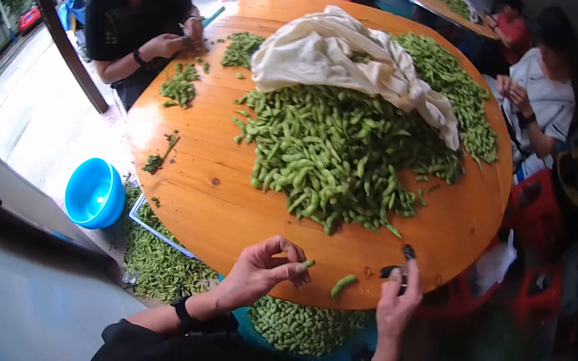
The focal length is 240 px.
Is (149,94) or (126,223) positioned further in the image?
(126,223)

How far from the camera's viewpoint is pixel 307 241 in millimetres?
413

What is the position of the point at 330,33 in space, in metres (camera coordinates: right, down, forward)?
(0.080, -0.272, 0.376)

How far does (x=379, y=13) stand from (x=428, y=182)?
3.260ft

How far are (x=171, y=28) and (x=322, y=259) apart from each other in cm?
99.7

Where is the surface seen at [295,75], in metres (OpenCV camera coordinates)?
(0.013, -0.185, 0.389)

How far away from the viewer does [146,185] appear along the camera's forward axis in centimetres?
43.4

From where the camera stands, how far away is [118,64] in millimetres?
558

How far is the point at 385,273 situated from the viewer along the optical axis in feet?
1.132

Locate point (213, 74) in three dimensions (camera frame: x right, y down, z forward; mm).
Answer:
(-208, -287, 581)

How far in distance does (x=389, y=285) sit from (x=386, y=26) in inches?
46.64

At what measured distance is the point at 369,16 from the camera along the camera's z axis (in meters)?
0.978

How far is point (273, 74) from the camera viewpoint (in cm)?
41.2

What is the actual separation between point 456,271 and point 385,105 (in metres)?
0.380

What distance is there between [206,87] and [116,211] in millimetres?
907

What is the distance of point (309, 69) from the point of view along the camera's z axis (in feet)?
1.237

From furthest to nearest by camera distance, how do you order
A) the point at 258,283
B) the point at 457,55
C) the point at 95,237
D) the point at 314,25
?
the point at 95,237 > the point at 457,55 > the point at 314,25 > the point at 258,283

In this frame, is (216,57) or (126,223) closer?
(216,57)

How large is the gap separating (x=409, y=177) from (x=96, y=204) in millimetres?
1497

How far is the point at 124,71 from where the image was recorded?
23.11 inches

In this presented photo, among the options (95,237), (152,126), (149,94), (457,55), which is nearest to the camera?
(152,126)

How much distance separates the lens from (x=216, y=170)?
0.457 m
